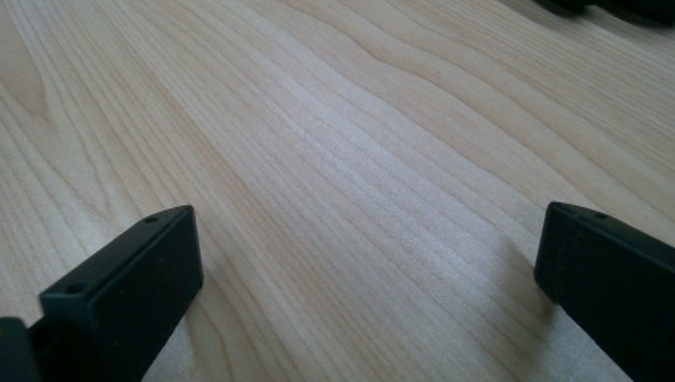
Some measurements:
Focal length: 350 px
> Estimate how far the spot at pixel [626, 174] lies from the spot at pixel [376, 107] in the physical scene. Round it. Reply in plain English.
About 8 centimeters, straight-line.
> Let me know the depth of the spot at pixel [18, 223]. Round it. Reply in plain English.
The depth is 10 centimeters.
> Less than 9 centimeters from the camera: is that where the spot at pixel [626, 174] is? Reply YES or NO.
NO
